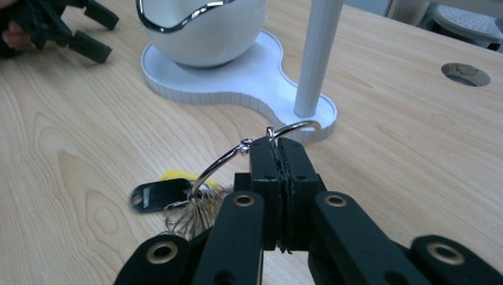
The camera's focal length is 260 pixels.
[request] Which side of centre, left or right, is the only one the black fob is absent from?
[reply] right
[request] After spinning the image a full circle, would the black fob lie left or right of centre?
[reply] left
